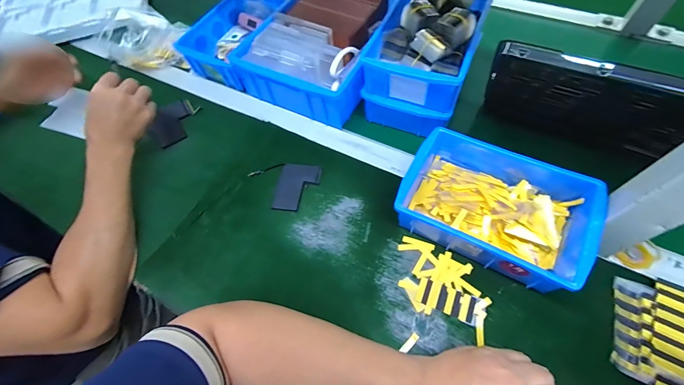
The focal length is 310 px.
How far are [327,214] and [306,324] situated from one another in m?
0.160

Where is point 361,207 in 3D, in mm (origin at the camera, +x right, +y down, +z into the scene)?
(27, 20, 429)

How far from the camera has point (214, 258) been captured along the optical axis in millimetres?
408

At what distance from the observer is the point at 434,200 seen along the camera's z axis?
0.393 metres

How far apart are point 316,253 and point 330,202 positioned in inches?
3.00

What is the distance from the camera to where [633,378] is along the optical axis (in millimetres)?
304

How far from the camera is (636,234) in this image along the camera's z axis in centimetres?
31.3

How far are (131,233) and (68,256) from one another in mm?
65

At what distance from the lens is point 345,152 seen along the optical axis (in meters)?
0.480

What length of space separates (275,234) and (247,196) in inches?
3.01

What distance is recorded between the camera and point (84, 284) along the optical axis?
0.351 m

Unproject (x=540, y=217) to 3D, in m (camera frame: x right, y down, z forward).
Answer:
(0.235, 0.030, 0.366)

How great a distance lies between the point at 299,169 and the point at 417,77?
0.679 feet

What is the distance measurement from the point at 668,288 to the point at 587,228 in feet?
0.378

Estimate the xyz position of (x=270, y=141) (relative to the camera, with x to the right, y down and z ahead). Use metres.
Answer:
(-0.114, -0.082, 0.496)

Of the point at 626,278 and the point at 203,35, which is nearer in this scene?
the point at 626,278

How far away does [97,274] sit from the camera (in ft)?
1.183

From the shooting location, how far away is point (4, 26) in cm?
69.5

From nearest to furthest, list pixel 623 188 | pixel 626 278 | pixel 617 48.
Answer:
1. pixel 623 188
2. pixel 626 278
3. pixel 617 48

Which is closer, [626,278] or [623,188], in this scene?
[623,188]

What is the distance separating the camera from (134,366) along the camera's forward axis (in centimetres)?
23.3

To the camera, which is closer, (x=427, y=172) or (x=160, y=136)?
(x=427, y=172)

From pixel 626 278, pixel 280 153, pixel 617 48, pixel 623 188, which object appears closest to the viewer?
pixel 623 188
